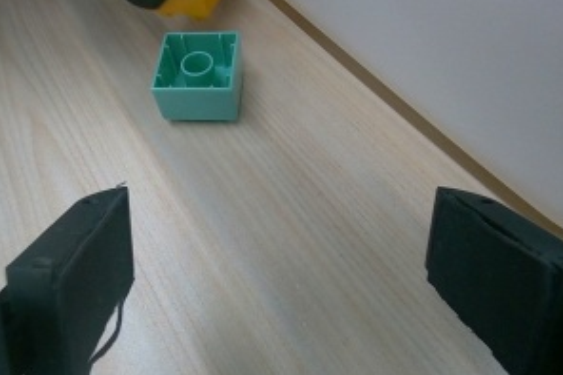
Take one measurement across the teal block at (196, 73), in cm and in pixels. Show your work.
Real size ≈ 3.6 cm
Edge pixels: (196, 33), (196, 118)
Apparent size = 118 - 33 = 85 px
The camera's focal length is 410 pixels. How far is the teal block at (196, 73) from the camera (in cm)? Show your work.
Distance from the camera = focal length * real size / apparent size = 410 * 3.6 / 85 = 17.4 cm
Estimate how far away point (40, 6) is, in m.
0.228
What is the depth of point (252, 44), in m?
0.197
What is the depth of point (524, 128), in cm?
11.9
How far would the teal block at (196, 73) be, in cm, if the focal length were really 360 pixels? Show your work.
Distance from the camera = focal length * real size / apparent size = 360 * 3.6 / 85 = 15.2 cm
